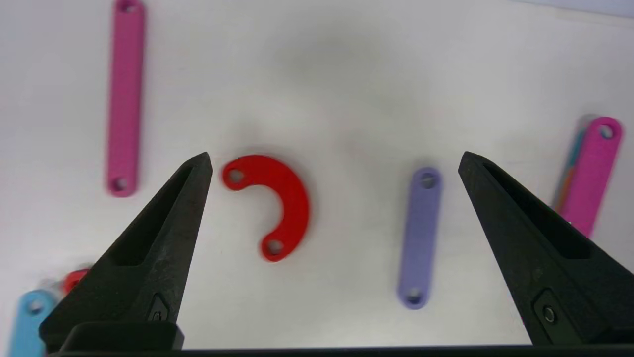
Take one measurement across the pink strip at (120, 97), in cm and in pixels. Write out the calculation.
Physical size ≈ 1.9 cm
Edges: (110, 97), (140, 98)
Size in pixels = √((140 - 110)² + (98 - 97)²) = 30 px
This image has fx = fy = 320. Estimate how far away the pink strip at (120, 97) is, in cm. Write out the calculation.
Distance from the camera = focal length × physical size / size in pixels = 320 × 1.9 / 30 = 20.3 cm
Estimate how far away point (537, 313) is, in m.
0.080
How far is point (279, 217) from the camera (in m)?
0.206
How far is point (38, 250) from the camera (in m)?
0.207
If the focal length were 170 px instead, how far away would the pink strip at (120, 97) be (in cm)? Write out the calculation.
Distance from the camera = focal length × physical size / size in pixels = 170 × 1.9 / 30 = 10.8 cm
